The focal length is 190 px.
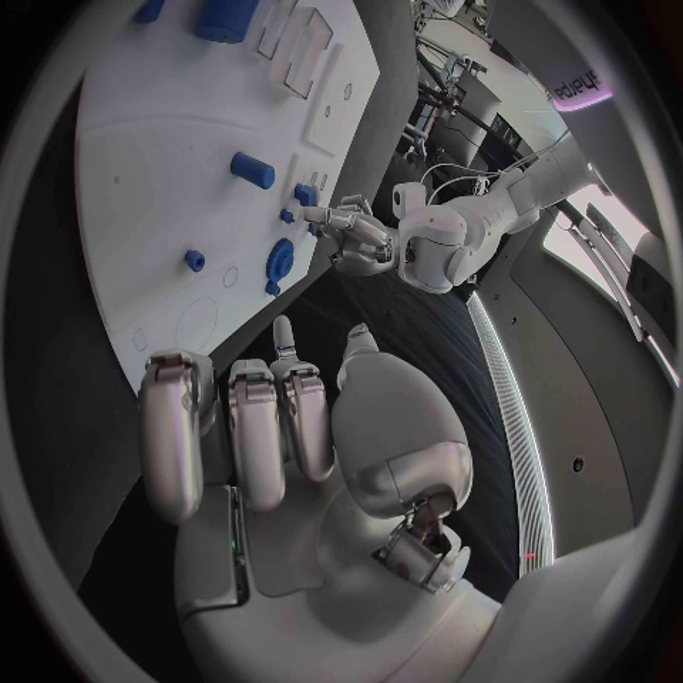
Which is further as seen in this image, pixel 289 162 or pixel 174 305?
pixel 289 162

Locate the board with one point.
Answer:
(158, 157)

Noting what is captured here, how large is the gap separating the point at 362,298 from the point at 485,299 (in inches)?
92.01

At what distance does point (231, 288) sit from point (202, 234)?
0.299 ft

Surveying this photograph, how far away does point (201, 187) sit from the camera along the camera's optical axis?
0.331 feet

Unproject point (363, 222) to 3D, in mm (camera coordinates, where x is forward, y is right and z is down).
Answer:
(236, 37, -127)

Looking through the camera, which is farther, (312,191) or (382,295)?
(382,295)

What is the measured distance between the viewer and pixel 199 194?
103mm

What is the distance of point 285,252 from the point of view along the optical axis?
10.73 inches

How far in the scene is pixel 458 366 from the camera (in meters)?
1.449

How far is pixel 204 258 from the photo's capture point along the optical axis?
0.122m

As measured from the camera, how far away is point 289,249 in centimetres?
28.0

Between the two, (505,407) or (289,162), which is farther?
(505,407)

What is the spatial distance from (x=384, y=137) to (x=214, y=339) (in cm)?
59.5

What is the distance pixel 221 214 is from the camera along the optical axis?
0.132 meters

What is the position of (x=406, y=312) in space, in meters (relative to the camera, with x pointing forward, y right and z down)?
(1.469, 0.562, -0.185)

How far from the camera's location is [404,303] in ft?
5.061

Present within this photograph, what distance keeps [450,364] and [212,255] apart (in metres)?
1.634
